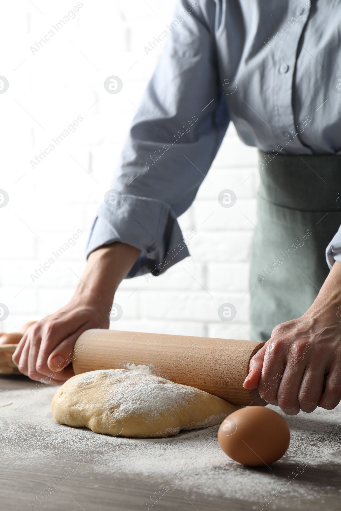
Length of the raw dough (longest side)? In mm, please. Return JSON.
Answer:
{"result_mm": 184}
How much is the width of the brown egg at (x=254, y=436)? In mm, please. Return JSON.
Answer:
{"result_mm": 51}
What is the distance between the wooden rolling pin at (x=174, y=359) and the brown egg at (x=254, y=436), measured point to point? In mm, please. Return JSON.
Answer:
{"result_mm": 161}
